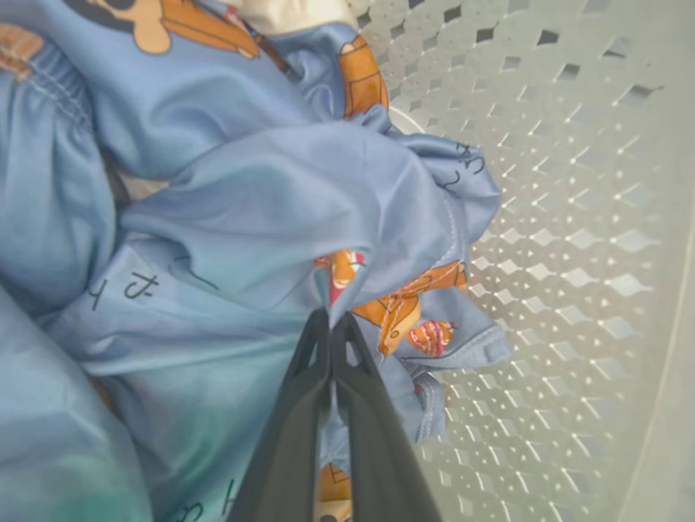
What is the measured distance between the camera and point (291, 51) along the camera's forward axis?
0.110m

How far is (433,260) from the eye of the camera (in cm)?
10.2

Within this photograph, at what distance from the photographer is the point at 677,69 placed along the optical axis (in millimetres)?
78

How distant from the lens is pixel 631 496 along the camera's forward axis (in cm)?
8.6

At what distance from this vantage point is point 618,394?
0.094 meters

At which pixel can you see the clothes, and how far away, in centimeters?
(211,217), 9.1 centimeters

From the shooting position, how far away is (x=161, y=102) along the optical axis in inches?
3.03

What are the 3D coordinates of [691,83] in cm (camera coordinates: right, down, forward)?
(7.4, -3.8, 7.6)

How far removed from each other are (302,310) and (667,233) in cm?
9.1

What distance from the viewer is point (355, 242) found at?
90 mm

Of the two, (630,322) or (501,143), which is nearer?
(630,322)

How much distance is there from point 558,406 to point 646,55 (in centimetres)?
9.7

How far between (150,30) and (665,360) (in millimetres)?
140

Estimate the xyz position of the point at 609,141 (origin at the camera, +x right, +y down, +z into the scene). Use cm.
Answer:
(7.1, -3.3, 9.9)

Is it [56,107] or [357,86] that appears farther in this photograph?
[357,86]

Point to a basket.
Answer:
(559, 217)

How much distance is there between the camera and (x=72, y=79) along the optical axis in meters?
0.074

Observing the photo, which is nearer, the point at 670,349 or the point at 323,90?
the point at 670,349

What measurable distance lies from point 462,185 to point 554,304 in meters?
0.050
